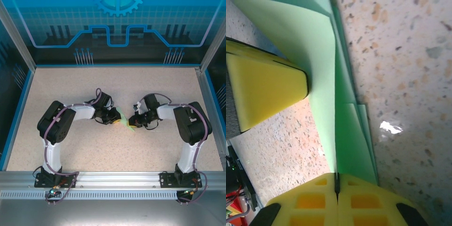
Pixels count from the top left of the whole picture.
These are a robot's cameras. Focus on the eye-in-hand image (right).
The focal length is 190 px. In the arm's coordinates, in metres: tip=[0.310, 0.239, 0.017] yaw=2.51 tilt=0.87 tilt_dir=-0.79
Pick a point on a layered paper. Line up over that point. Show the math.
Layered paper: pixel (320, 61)
Spot straight below the gripper: (354, 173)
Error right in the image: about -0.020 m
Error up in the image: about 0.058 m
Image right, in the arm's axes = (cos(yaw), sin(yaw)) = (cos(2.51), sin(2.51)) = (-0.807, 0.590)
Image up, in the arm's axes = (-sin(yaw), cos(yaw)) = (-0.590, -0.807)
Move = error right * image right + error up * image up = -0.020 * (-0.807, 0.590) + 0.058 * (-0.590, -0.807) = (-0.018, -0.059) m
New position = tip + move = (0.310, 0.239) + (-0.018, -0.059) = (0.292, 0.180) m
Distance to move = sqrt((-0.018)^2 + (-0.059)^2) = 0.062 m
Already lined up (within 0.02 m)? 0.062 >= 0.02, so no
